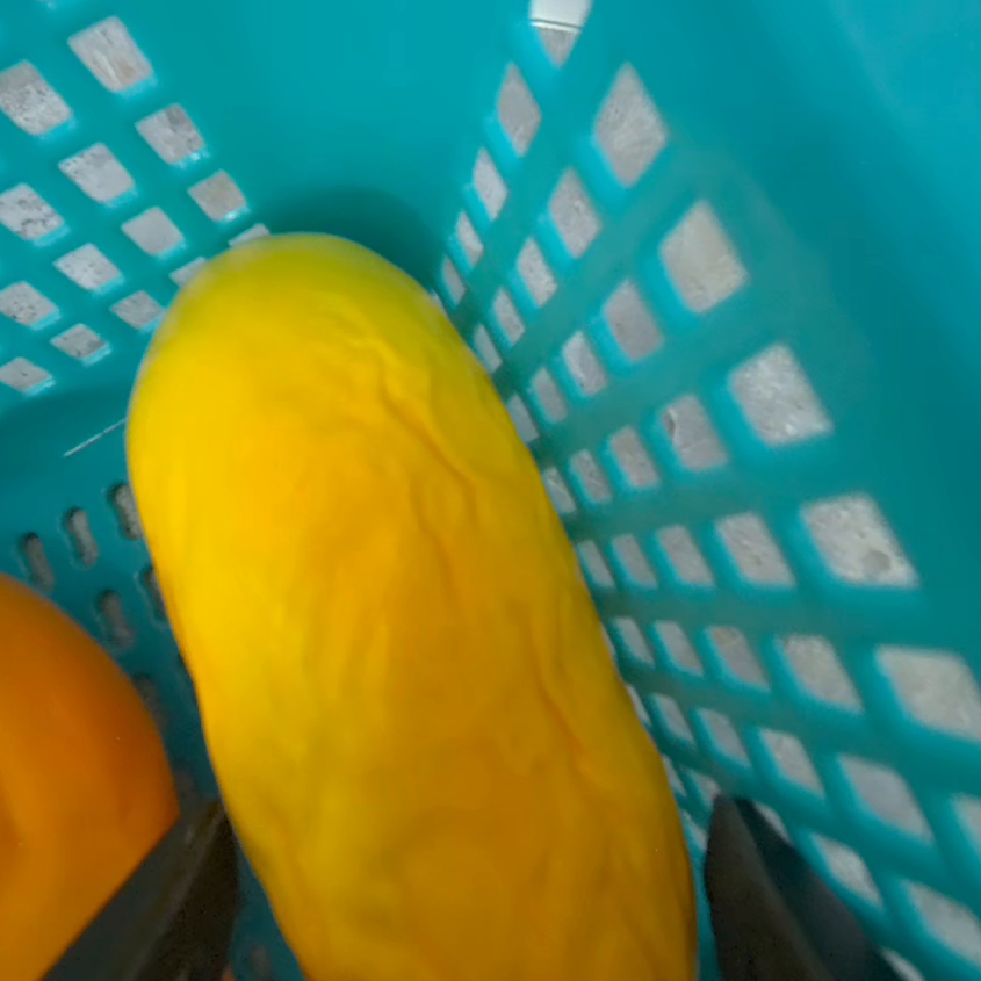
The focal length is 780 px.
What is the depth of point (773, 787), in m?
0.10
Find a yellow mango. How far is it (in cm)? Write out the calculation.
Position in the image: (380, 543)
Edges: (216, 773), (595, 613)
Size in pixels = √((595 - 216)² + (773 - 613)²) = 411 px
Actual size ≈ 4.8 cm
Distance from the camera = focal length · actual size / size in pixels = 780 · 4.8 / 411 = 9.1 cm
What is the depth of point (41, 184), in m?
0.10
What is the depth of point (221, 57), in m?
0.10
